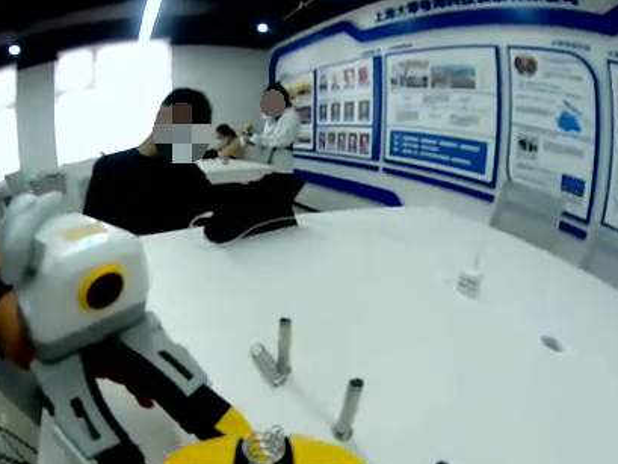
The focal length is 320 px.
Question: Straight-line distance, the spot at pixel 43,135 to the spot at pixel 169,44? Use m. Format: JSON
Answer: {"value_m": 2.22}

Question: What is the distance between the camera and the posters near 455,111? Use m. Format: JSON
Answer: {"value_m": 2.18}

